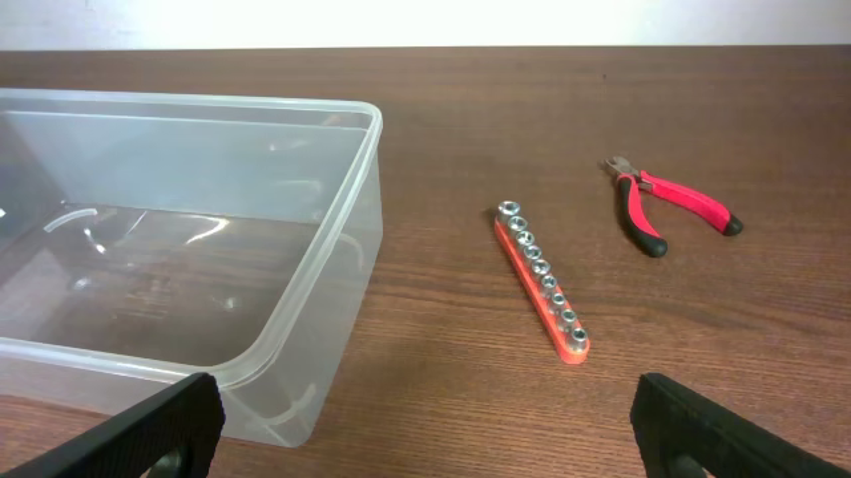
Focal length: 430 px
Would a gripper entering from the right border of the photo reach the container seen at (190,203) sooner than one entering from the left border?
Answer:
No
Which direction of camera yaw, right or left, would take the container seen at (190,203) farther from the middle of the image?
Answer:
Right
